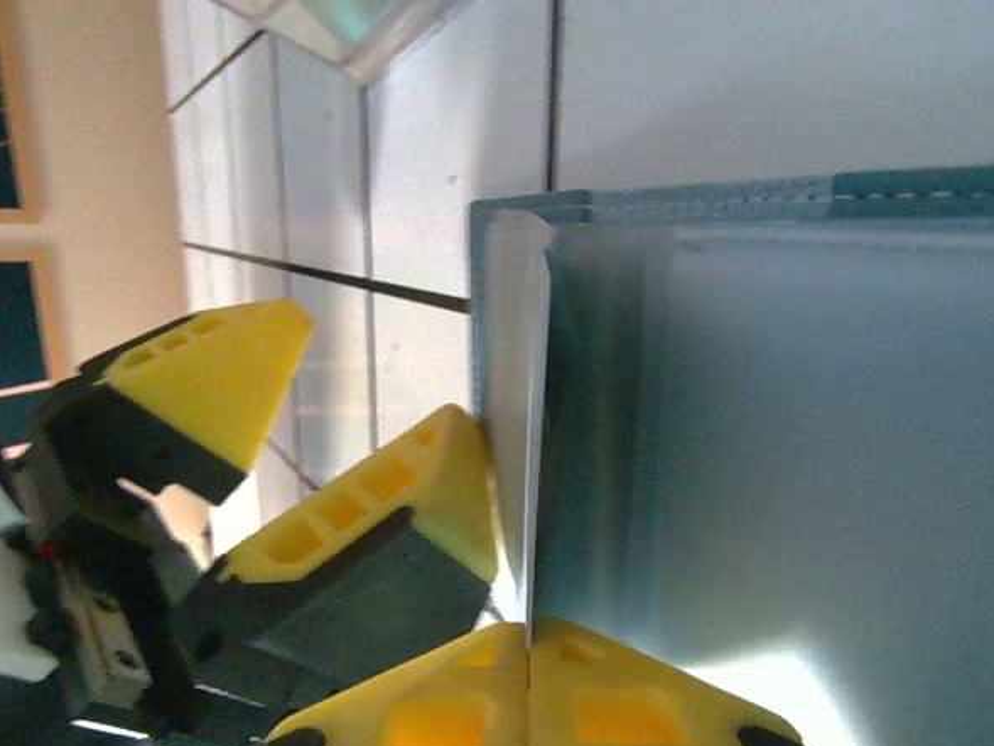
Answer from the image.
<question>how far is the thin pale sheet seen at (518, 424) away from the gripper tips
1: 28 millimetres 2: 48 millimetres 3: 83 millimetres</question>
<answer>2</answer>
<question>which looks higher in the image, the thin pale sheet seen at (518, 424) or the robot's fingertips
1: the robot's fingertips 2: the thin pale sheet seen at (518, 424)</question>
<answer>2</answer>
